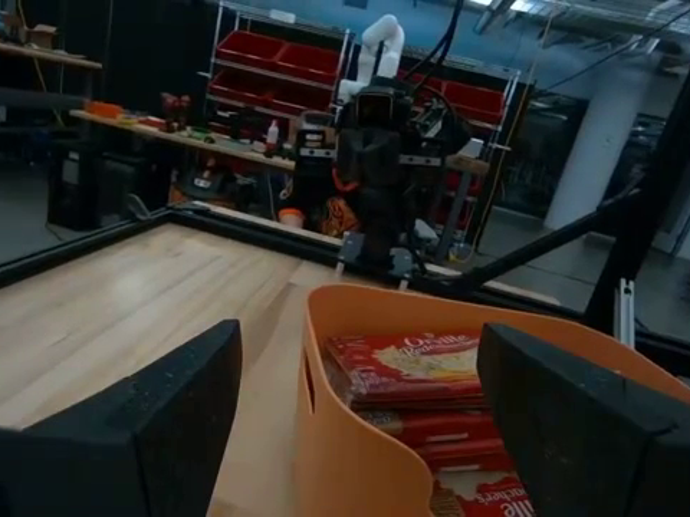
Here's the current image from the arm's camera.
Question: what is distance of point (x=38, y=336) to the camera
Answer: 16 in

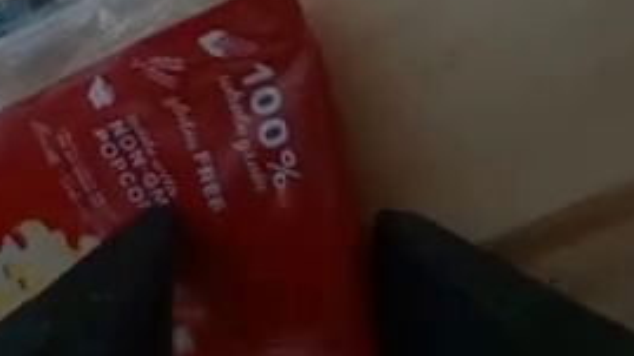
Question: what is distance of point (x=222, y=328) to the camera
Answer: 4 in

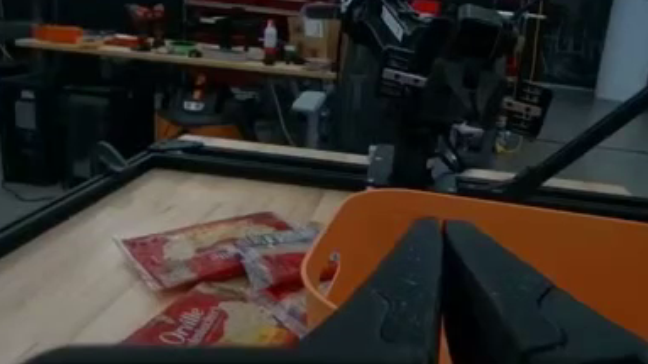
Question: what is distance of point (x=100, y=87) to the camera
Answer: 123 in

